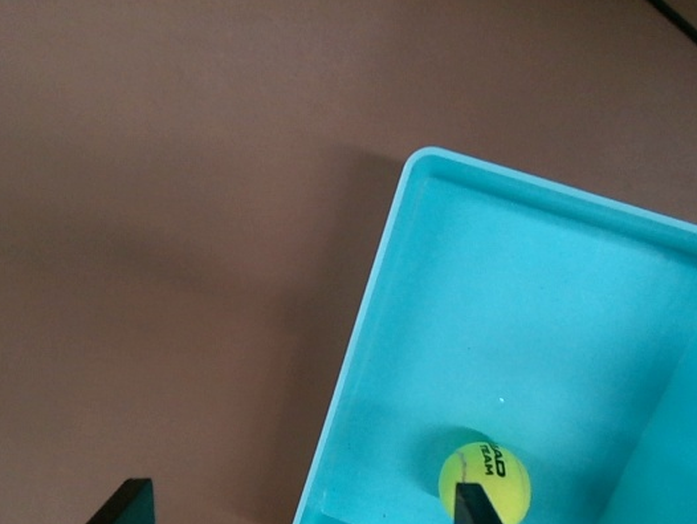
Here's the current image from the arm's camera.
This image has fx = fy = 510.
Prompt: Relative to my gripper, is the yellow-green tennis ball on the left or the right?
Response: Right

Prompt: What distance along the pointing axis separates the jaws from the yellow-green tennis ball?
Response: About 0.188 m

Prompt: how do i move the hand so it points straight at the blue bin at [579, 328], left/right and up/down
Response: 0.186 m right, then 0.020 m up

